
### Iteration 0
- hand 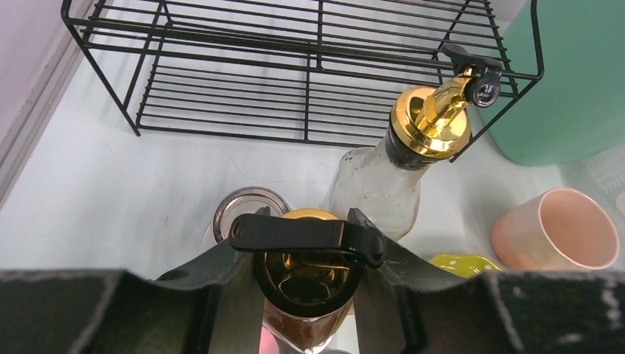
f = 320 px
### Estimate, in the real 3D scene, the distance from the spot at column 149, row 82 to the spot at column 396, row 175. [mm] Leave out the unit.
389


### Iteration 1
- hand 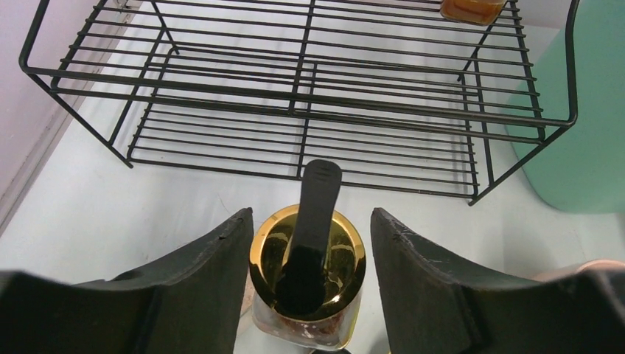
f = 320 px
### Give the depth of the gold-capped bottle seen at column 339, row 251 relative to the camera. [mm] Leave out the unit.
122

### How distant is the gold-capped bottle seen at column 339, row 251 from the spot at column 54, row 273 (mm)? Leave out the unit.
373


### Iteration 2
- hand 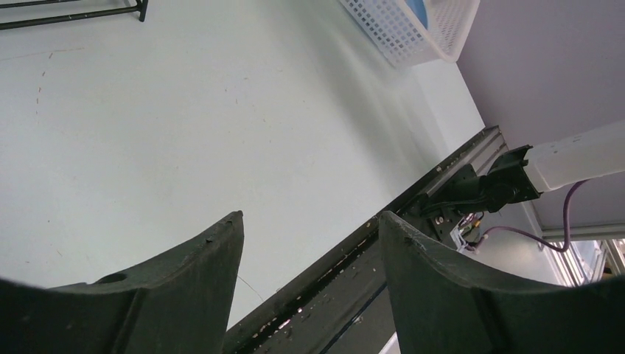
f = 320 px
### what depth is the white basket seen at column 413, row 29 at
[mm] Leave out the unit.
483

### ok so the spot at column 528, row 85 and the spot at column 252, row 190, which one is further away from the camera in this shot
spot at column 528, row 85

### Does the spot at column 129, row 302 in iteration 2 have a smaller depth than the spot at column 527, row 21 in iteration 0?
yes

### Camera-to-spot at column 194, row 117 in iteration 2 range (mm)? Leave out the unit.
349

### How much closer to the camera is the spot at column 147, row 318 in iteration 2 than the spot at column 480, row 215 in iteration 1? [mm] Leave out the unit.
309

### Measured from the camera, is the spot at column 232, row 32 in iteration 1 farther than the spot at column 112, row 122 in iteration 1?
yes

